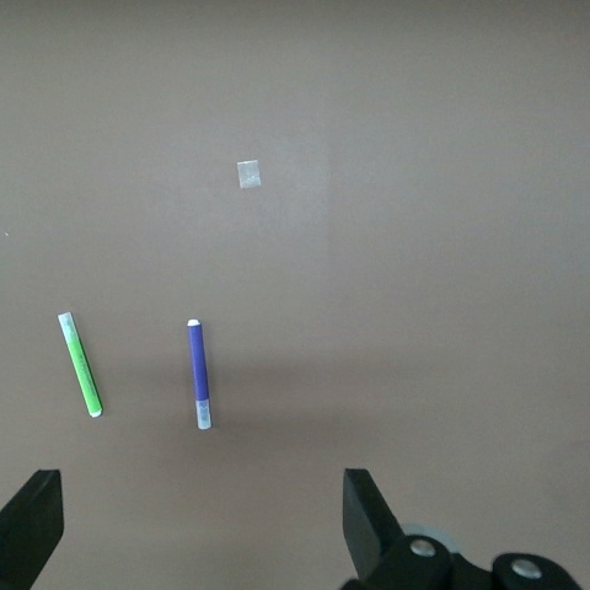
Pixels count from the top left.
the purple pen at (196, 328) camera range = 56.2 centimeters
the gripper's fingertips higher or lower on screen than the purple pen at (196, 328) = lower
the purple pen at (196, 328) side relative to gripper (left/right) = left
